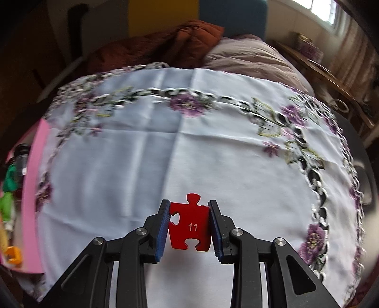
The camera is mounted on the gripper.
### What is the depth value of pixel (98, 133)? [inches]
7.3 inches

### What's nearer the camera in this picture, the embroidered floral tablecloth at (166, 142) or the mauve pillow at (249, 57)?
the embroidered floral tablecloth

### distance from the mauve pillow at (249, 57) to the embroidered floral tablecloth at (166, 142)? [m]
0.410 meters

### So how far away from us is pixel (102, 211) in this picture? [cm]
13.6 centimeters

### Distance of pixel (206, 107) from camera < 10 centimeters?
nope

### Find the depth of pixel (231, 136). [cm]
18.7 centimeters

